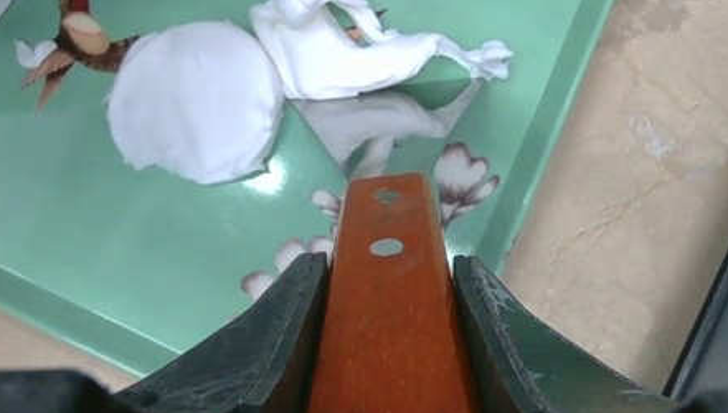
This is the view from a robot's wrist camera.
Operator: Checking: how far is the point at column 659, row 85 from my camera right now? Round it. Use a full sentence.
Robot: Seen from the camera, the point at column 659, row 85 lies at a depth of 30 centimetres.
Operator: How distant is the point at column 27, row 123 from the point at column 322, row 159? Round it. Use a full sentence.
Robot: In the real scene, the point at column 322, row 159 and the point at column 27, row 123 are separated by 13 centimetres, point to point.
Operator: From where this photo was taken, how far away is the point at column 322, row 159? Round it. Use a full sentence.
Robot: Looking through the camera, the point at column 322, row 159 is about 30 centimetres away.
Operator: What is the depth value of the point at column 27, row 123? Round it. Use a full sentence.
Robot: From the lens, the point at column 27, row 123 is about 32 centimetres away.
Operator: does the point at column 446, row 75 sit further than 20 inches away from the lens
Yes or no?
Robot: no
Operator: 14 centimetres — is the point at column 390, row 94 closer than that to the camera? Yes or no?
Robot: no
